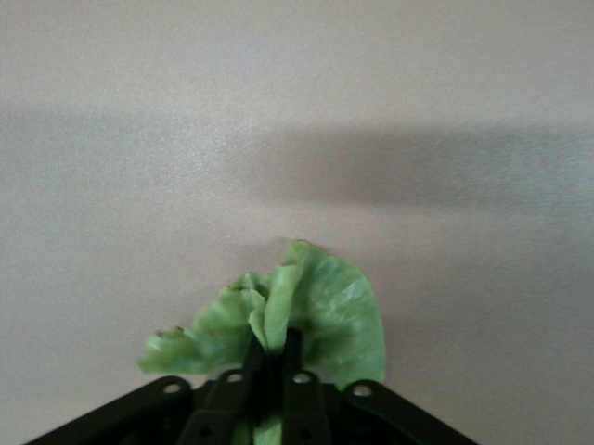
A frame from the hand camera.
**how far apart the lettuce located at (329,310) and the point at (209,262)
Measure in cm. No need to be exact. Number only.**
6

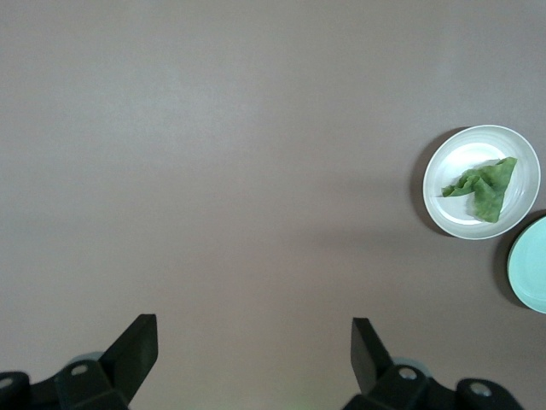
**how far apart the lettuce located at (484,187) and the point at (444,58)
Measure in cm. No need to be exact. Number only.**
23

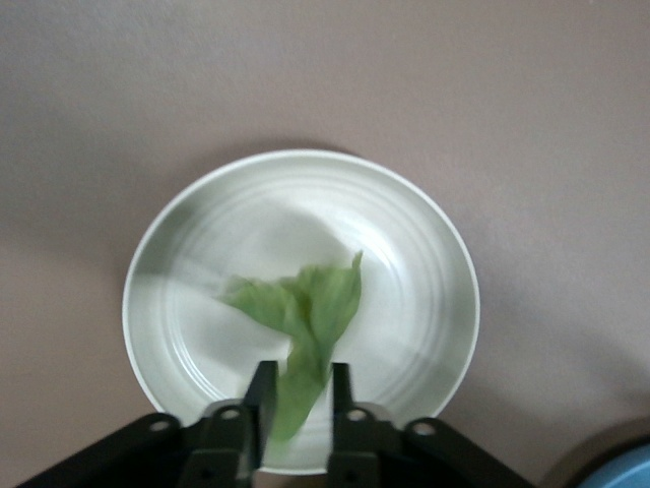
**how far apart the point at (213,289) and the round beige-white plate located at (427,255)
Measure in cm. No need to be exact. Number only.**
12

